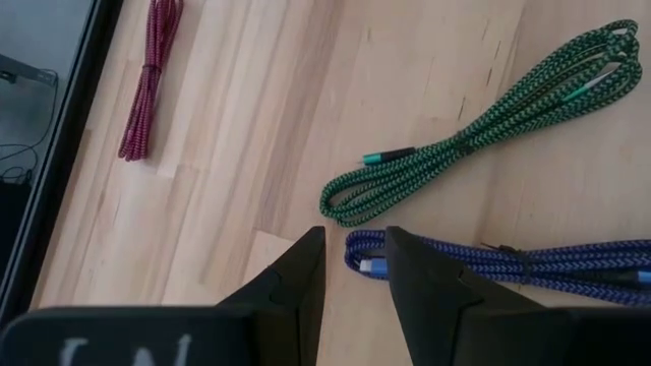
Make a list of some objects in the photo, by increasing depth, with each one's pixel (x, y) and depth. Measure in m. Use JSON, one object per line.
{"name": "green braided cable", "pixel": [596, 68], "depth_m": 0.137}
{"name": "blue braided cable", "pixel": [552, 268], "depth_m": 0.143}
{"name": "red braided cable", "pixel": [164, 15], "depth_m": 0.298}

